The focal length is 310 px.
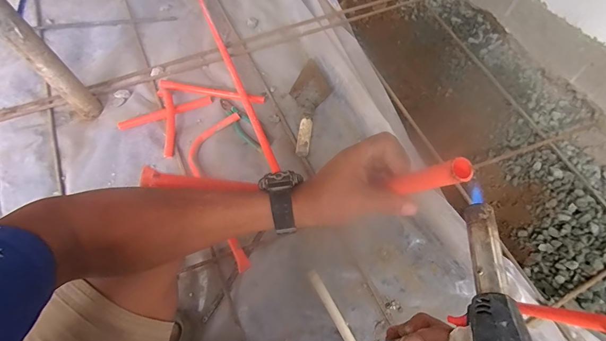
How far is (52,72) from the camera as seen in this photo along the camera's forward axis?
0.758 m

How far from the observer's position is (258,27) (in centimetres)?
105.3

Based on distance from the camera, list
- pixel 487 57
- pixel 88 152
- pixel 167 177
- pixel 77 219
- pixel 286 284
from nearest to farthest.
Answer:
pixel 77 219
pixel 167 177
pixel 286 284
pixel 88 152
pixel 487 57

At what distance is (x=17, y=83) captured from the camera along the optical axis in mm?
948

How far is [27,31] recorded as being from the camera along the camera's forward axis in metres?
0.673

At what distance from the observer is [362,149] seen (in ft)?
1.089

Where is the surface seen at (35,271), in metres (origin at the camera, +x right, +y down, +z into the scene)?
(-0.214, 0.081, 0.250)

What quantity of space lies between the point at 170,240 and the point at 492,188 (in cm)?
81.2

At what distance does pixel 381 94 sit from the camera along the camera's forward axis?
887 mm

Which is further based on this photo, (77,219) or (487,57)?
(487,57)

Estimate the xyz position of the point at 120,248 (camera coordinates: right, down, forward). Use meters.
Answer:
(-0.179, 0.076, 0.304)

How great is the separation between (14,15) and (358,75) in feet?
2.634

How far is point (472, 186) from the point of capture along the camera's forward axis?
0.832m

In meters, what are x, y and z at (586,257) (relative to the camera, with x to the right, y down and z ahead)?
(0.632, 0.194, 0.696)

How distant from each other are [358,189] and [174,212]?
192 millimetres

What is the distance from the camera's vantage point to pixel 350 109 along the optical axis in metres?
0.874

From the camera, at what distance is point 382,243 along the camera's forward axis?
0.738m

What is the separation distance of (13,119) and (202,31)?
0.599m

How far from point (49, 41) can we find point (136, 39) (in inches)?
11.40

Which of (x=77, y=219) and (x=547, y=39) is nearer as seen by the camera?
(x=77, y=219)

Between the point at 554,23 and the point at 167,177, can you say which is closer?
the point at 167,177

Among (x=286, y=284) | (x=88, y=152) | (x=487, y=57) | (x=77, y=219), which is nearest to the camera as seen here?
(x=77, y=219)

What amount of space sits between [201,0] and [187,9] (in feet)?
0.201
